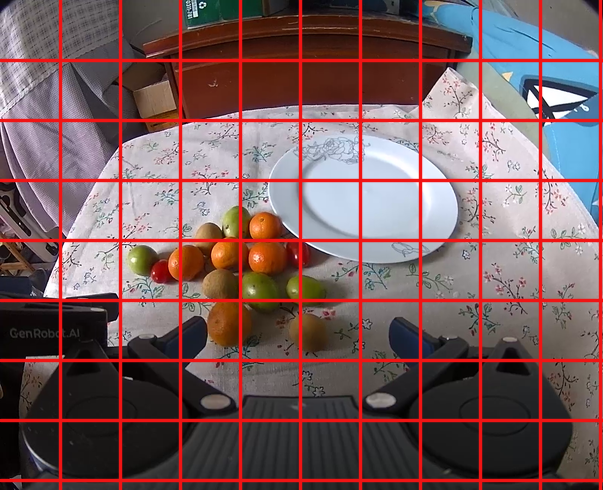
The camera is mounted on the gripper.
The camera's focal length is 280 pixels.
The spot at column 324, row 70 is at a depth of 34.7 cm.
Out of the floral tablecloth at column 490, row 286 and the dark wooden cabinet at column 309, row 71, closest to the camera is the floral tablecloth.
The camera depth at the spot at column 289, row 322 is 21.0 cm.
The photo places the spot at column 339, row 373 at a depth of 18.3 cm.
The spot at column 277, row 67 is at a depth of 34.0 cm.
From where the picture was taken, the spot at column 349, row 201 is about 28.0 cm away.
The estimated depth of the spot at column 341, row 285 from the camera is 22.7 cm.
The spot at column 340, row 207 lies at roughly 27.5 cm from the camera.
